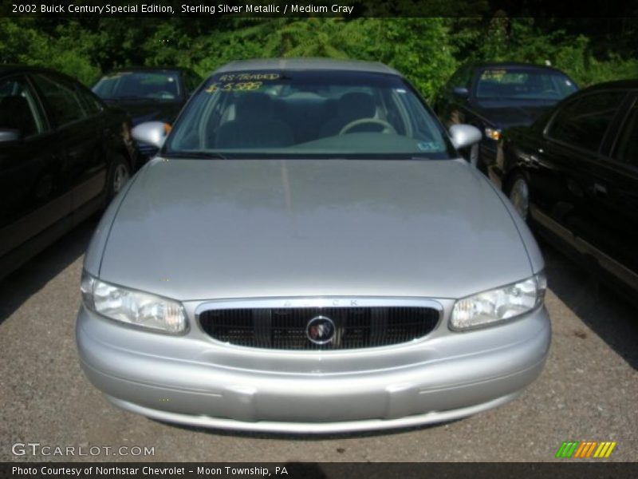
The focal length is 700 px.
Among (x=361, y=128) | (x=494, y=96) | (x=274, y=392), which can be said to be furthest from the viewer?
(x=494, y=96)

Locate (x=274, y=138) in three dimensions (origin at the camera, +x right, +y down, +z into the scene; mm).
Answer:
(-250, -570, 3967)

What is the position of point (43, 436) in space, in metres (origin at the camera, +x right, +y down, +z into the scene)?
(-1.20, 0.86, 3.06)

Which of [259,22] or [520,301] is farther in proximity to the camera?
[259,22]

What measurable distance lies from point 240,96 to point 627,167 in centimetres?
230

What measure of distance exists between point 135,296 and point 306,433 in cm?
82

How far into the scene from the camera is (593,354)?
387cm

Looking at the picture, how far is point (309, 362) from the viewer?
2523mm

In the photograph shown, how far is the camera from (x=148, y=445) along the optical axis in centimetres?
301

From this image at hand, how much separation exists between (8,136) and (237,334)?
8.09ft

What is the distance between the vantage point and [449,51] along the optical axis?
1546 centimetres

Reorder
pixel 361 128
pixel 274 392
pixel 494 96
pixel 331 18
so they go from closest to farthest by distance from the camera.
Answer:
pixel 274 392, pixel 361 128, pixel 494 96, pixel 331 18

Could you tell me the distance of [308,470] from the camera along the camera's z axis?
285 centimetres

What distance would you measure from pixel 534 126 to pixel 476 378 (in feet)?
11.8

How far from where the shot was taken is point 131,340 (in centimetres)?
262

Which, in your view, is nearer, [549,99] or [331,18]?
[549,99]

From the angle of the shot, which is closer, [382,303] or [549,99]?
[382,303]

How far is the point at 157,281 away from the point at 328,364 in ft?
2.31

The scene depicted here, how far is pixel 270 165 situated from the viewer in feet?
12.1

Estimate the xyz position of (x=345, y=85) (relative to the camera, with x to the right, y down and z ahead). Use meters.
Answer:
(0.17, -0.95, 4.34)

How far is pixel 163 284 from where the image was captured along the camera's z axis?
260cm

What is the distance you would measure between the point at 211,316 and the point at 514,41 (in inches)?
787

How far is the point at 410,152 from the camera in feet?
12.9
